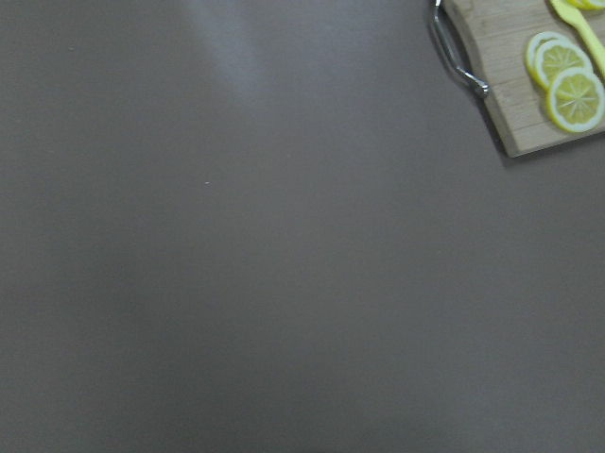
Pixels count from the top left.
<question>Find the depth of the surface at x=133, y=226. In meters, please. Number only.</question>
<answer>0.337</answer>
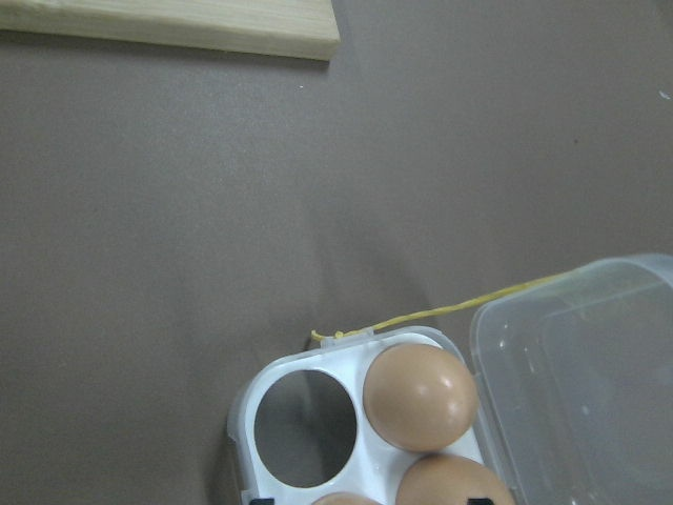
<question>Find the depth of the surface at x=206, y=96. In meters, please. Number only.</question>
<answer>0.250</answer>
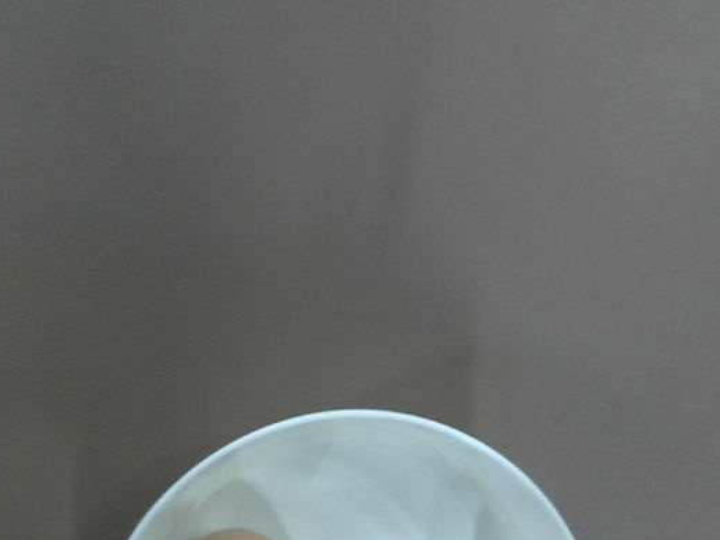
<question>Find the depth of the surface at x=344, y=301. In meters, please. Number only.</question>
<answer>0.201</answer>
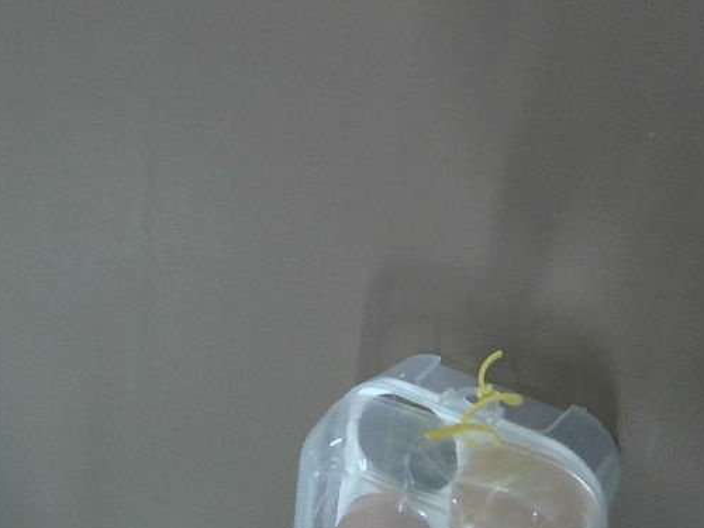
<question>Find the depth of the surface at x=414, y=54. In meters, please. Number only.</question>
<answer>0.237</answer>
